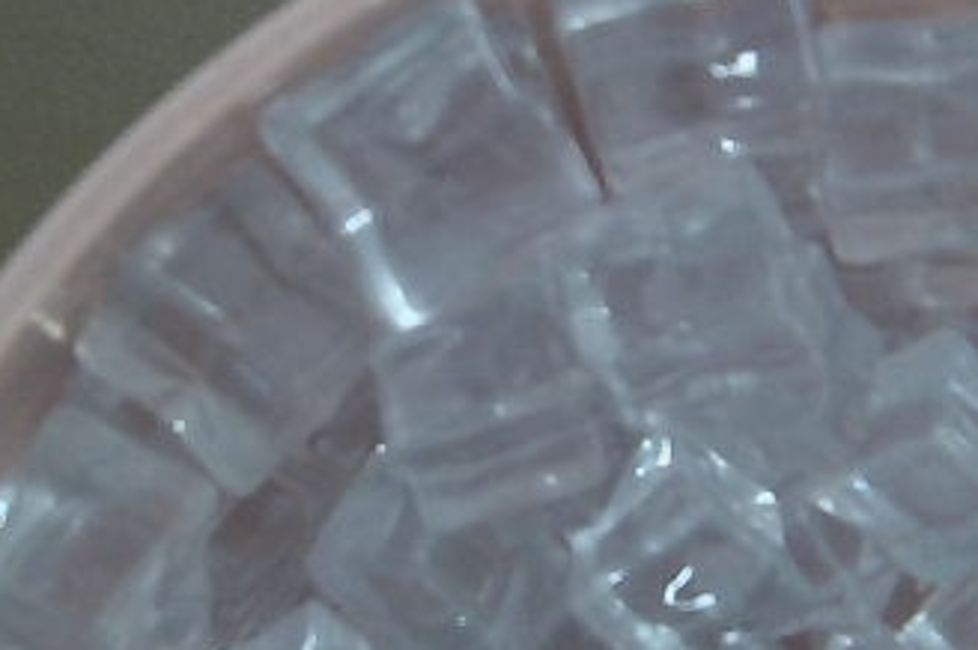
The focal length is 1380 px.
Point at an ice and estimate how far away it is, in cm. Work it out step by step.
Position in the image: (430, 150)
Opposite edges: (367, 47), (509, 260)
Size in the image = sqrt((509 - 367)^2 + (260 - 47)^2) = 256 px
Actual size ≈ 3.4 cm
Depth = focal length * actual size / size in the image = 1380 * 3.4 / 256 = 18.3 cm
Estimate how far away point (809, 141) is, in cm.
17.8
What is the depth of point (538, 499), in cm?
16.9
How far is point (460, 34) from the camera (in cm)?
17.7
